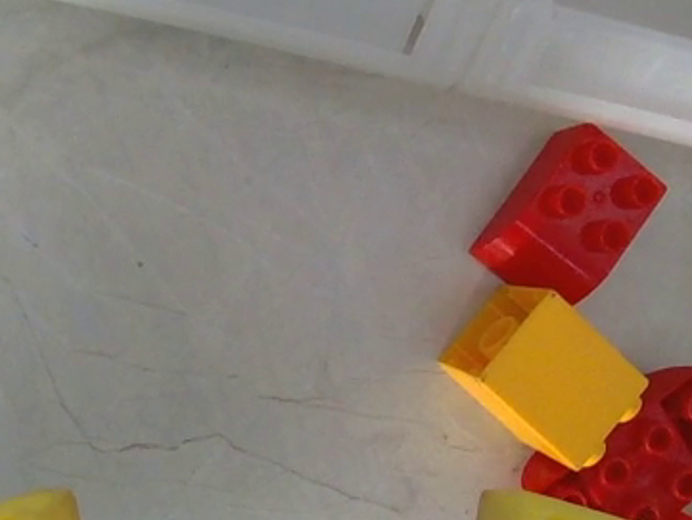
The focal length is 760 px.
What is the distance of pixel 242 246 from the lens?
217mm

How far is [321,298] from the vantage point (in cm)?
22.3

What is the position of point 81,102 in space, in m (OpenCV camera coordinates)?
(-0.075, -0.045, 0.206)

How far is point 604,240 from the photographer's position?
22.3cm

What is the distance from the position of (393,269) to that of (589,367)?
2.37 inches

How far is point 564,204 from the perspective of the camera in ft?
0.717

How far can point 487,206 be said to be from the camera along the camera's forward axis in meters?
0.234

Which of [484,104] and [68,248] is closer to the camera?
[68,248]

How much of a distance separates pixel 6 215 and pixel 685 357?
0.696ft

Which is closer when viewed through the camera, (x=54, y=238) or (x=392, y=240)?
(x=54, y=238)

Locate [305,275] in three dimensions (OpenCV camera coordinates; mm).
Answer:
(-12, 4, 222)

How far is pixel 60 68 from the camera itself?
8.07 inches

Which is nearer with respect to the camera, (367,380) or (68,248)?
(68,248)

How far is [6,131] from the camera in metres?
0.202

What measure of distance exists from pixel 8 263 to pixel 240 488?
0.092m

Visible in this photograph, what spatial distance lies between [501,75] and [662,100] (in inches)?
1.76

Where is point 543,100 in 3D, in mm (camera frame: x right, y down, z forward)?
(52, -42, 204)

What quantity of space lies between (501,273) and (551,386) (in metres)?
0.042

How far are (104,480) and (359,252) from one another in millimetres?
99

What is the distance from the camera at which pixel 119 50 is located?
0.685ft

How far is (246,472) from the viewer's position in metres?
0.218
